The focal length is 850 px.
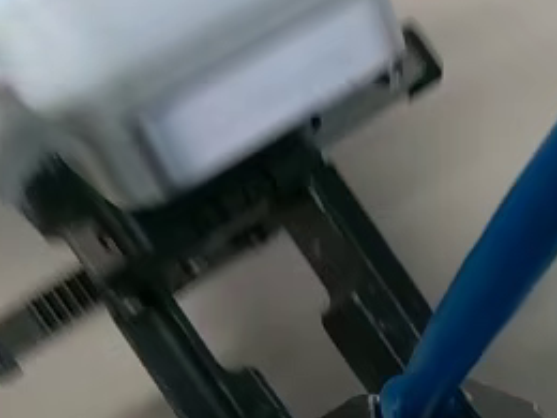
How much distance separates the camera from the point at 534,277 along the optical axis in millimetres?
68

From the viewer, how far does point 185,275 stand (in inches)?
6.37

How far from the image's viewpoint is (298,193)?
16.4 cm

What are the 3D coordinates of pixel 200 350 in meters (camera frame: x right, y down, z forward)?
(-0.015, 0.027, 0.158)

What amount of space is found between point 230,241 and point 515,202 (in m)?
0.103

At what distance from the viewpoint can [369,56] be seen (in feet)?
0.397

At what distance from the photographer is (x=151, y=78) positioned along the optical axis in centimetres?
10.4

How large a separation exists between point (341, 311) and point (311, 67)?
2.46 inches

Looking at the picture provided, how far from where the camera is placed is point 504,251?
0.219ft

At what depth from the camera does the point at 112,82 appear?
10.1 centimetres

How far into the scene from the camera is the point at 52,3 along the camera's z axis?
0.098 meters

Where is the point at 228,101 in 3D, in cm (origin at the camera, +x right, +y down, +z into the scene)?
(-0.6, -1.4, 11.3)

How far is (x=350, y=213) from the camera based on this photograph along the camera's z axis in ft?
0.543

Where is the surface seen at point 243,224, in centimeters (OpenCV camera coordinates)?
(-0.7, 0.3, 16.2)
